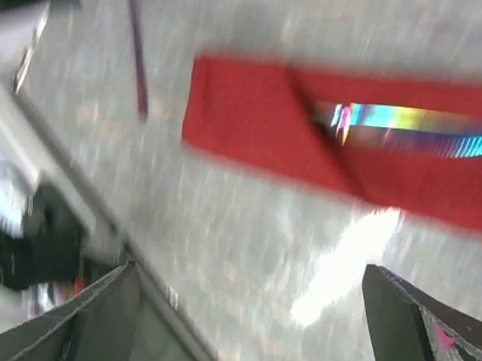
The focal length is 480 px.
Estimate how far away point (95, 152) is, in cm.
49.3
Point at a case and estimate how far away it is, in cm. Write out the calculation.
Location: (271, 126)
Opposite edges: (339, 195), (374, 74)
Apparent size = √((374 − 339)² + (195 − 74)²) = 126 px
Actual size ≈ 8.2 cm
Distance = focal length × actual size / apparent size = 480 × 8.2 / 126 = 31.2 cm
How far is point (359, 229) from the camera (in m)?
0.332
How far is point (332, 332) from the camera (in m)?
0.342
